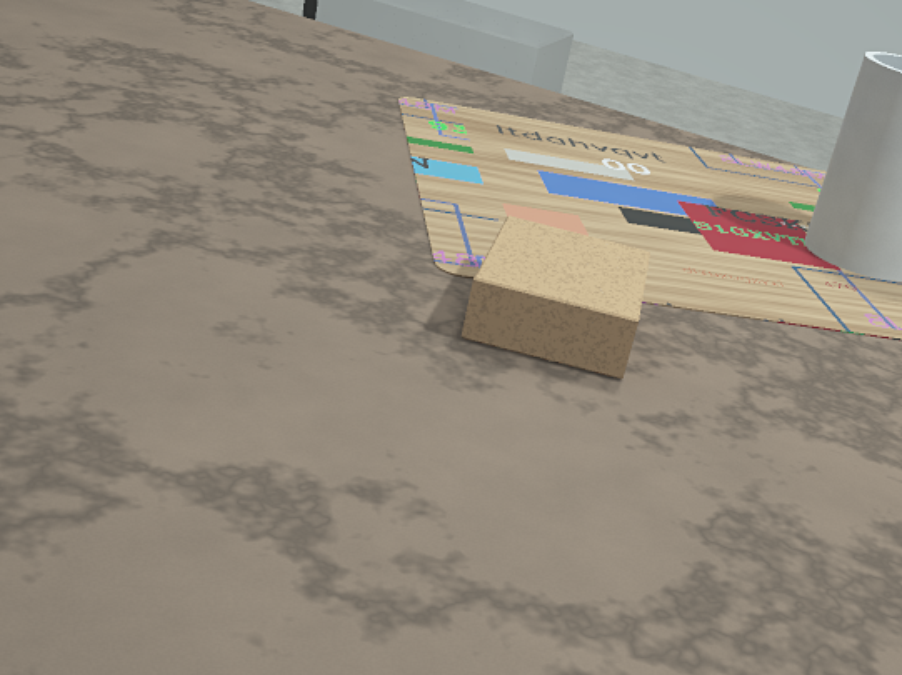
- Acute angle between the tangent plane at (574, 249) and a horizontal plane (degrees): 0
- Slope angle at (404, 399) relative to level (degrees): 0
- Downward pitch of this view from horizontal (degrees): 24
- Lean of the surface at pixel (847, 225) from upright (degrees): 0
